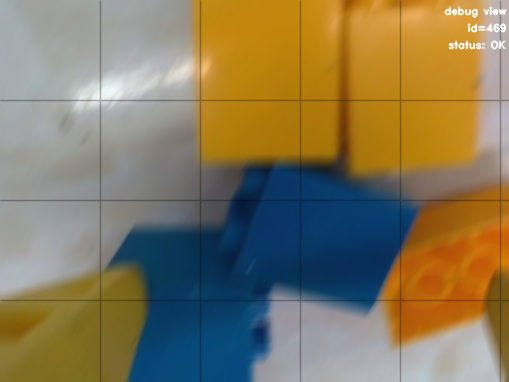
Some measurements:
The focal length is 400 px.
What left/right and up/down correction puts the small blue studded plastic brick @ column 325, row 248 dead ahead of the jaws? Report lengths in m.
0.002 m to the right, then 0.004 m up
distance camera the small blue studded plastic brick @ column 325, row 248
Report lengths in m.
roughly 0.100 m
